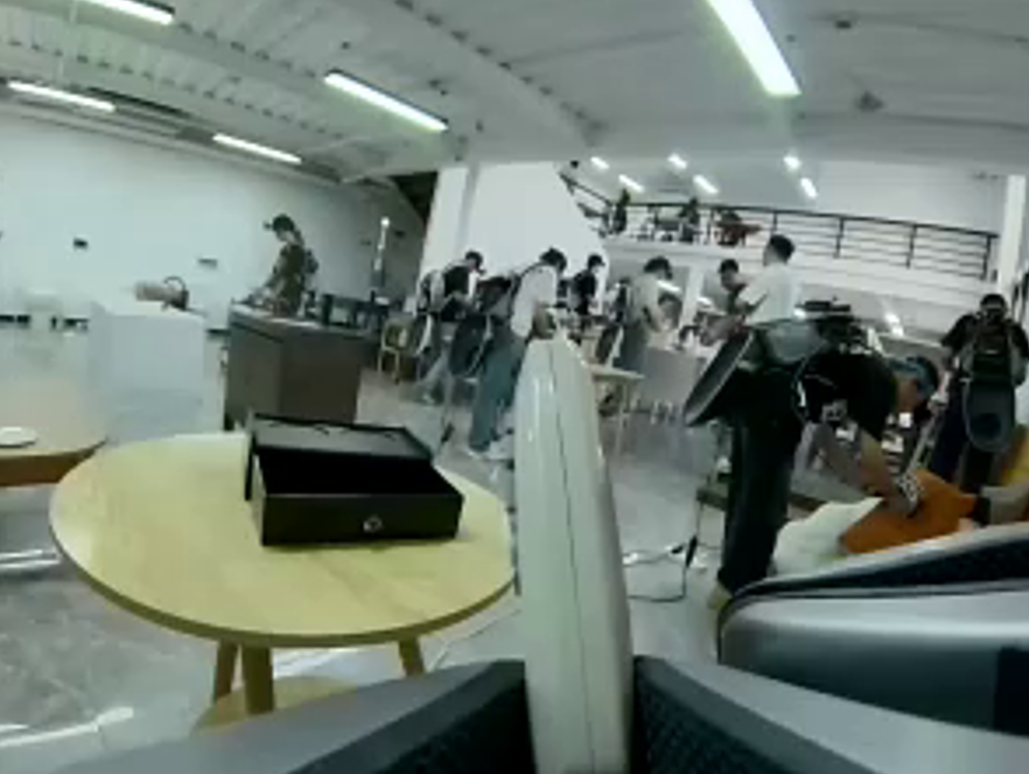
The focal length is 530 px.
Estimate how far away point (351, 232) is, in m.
5.26
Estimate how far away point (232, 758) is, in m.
0.06
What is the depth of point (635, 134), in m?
4.45
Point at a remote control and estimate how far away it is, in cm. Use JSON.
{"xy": [572, 569], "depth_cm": 10.6}
